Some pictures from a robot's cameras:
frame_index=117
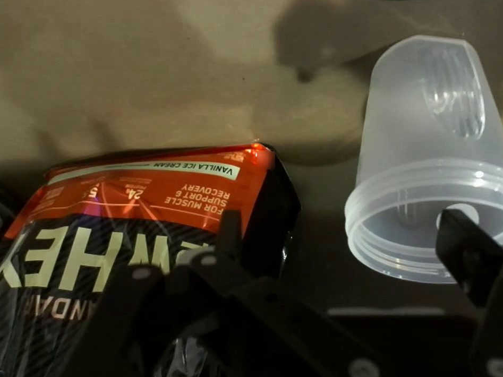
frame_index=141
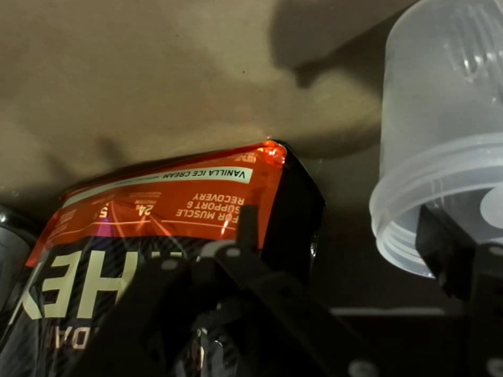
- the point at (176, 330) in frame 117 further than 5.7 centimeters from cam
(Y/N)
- Y
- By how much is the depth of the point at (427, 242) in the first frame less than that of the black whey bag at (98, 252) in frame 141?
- 9.7 centimeters
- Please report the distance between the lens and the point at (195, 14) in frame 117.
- 26.8 centimeters
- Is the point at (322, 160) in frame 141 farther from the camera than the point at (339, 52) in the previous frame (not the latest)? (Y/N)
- Y
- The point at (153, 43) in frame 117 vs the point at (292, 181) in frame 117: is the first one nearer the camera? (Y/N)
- Y
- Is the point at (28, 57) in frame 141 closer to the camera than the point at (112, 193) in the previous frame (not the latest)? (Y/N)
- Y
